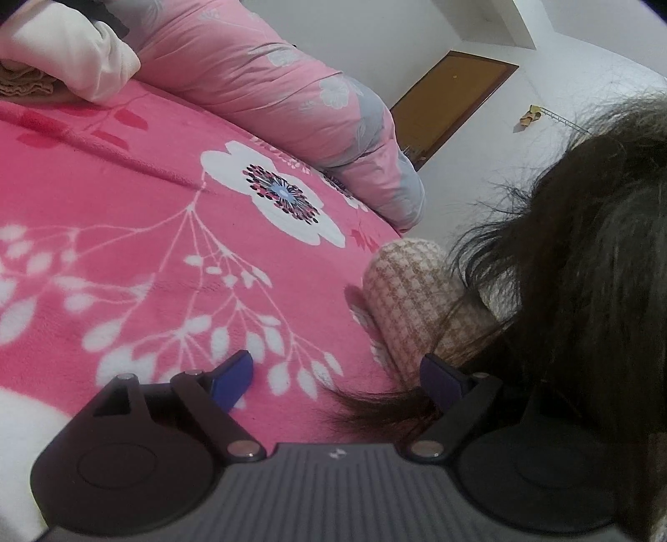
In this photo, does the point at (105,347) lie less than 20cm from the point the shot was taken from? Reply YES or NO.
YES

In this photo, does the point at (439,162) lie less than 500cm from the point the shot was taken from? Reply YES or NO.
YES

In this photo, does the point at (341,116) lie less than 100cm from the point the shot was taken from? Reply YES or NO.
YES

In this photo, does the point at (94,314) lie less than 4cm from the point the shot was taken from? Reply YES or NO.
NO

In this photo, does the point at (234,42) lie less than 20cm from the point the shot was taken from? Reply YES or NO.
NO

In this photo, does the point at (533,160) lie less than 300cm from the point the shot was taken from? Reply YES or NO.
YES

